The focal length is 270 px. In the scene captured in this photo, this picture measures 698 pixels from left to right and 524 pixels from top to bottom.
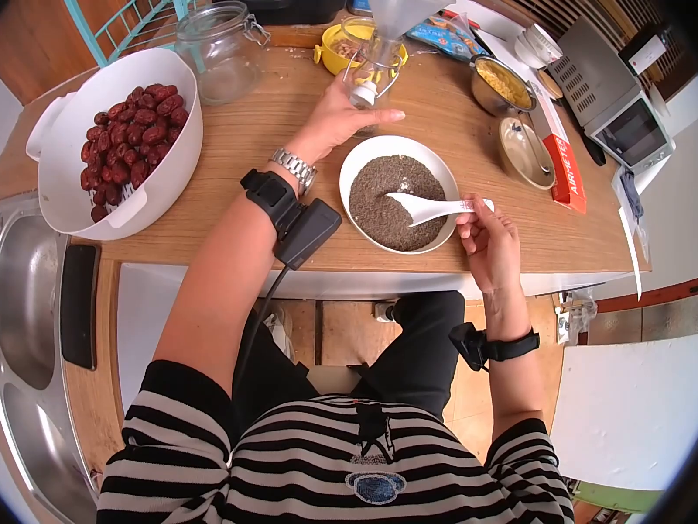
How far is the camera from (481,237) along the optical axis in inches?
11.60

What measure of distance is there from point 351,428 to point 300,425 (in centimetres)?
4.9

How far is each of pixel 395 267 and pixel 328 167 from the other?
0.141 metres

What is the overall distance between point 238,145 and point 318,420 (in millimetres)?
324

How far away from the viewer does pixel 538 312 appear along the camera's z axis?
1.280m

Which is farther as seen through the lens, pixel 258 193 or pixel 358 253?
pixel 358 253

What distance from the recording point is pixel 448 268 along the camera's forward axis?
1.029 ft

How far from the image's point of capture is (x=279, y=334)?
34.00 inches

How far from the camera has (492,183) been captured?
0.353 meters

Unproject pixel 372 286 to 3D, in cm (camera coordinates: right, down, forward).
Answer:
(8.9, 9.5, 102.5)

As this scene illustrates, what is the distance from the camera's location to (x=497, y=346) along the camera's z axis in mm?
276

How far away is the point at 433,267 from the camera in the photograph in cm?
30.9

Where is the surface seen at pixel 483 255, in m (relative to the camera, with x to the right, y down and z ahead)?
(0.159, -0.006, 0.289)

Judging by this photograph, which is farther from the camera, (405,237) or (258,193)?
(405,237)

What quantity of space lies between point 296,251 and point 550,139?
0.501m

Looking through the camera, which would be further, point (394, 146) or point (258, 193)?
point (394, 146)

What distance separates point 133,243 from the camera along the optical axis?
0.815ft

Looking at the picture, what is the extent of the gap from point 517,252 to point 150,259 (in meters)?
0.416

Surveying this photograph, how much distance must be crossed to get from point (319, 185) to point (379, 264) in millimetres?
113

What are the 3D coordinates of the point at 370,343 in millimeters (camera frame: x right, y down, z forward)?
(84, 315, 1018)

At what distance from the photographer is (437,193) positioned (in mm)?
312
